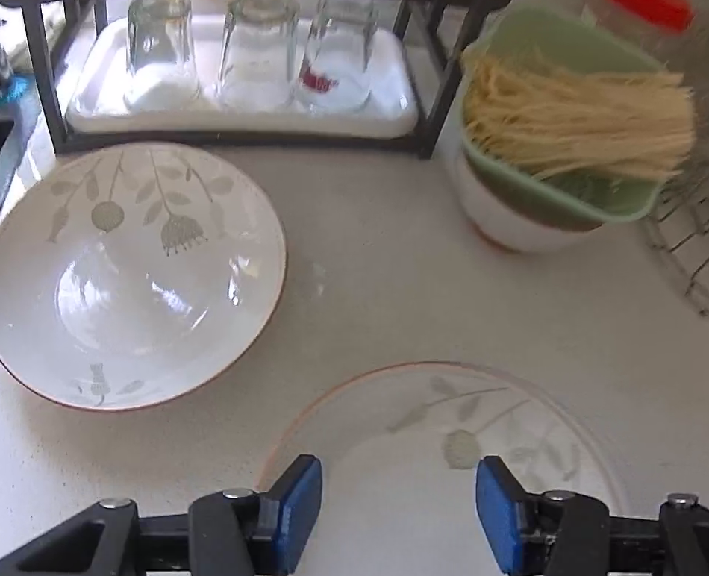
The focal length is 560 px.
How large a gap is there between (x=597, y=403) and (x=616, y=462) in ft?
0.140

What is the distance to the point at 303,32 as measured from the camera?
0.408 meters

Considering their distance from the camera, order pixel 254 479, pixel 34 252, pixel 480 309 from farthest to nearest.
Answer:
pixel 480 309 > pixel 34 252 > pixel 254 479

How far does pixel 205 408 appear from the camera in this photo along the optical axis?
0.967 feet

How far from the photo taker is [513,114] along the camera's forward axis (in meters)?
0.322

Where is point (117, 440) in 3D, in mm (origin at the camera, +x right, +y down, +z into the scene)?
(-129, 79, 275)

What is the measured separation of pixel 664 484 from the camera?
0.314 metres

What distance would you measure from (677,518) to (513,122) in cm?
28.7

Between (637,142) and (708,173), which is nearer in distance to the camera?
(637,142)

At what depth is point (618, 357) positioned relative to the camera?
366mm

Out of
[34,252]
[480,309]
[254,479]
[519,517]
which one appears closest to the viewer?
[519,517]

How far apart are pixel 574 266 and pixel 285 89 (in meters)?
0.267

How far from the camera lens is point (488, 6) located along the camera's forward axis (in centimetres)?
32.2

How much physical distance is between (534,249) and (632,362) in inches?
4.40

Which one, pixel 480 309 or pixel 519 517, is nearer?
pixel 519 517

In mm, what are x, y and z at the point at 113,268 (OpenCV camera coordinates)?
(-152, -14, 331)

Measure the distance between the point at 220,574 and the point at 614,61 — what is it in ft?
1.261

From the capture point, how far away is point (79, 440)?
27.0 centimetres

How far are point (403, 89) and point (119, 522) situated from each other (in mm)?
425

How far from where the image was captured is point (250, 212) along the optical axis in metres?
0.342

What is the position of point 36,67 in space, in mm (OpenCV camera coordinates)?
(-212, -150, 308)

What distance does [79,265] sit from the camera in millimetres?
328
